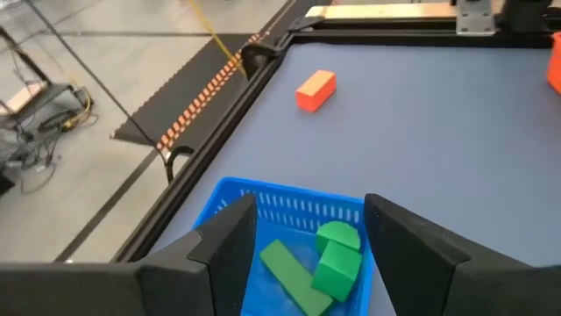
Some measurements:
width of the salmon block at column 314, row 91 in scene = 40 millimeters
sensor-to-blue tray distance = 274 millimeters
the salmon block at column 314, row 91 real-world length = 69 millimeters
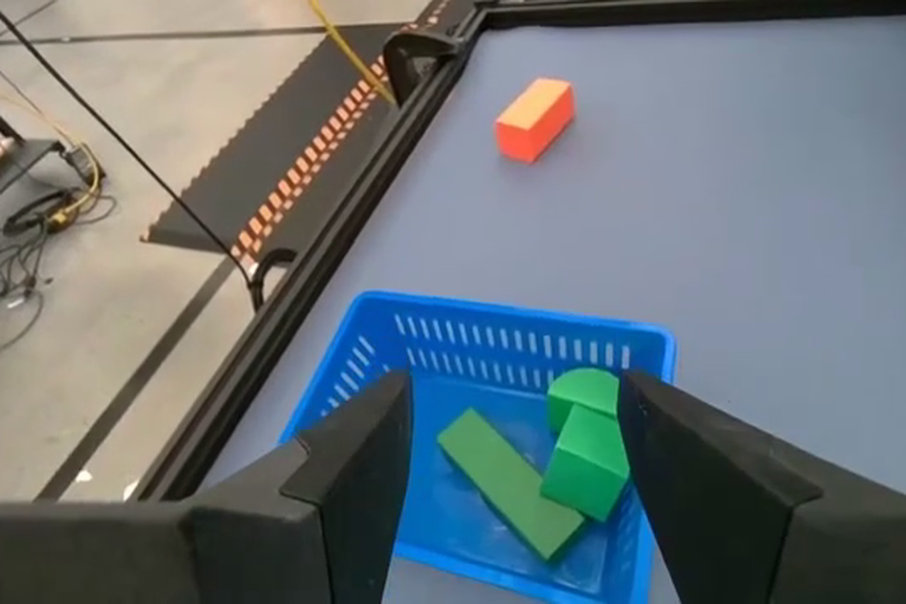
sensor-to-blue slatted plastic tray distance = 274 millimeters
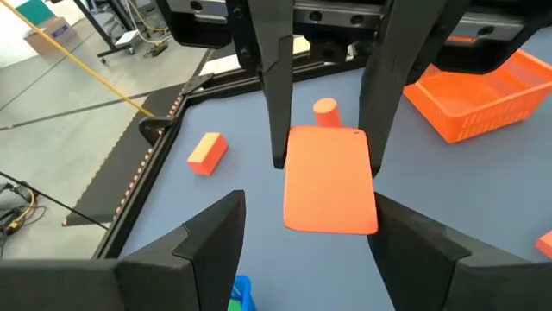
sensor-to-small red block at column 203, row 159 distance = 400 millimeters
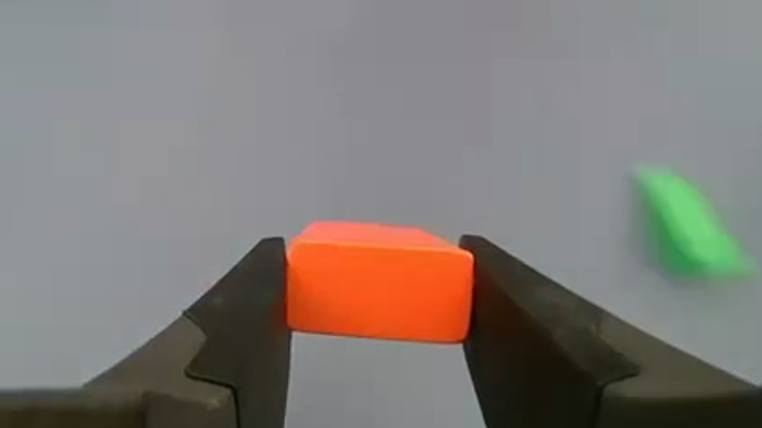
sensor-to-green block at column 696, row 247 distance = 311 millimeters
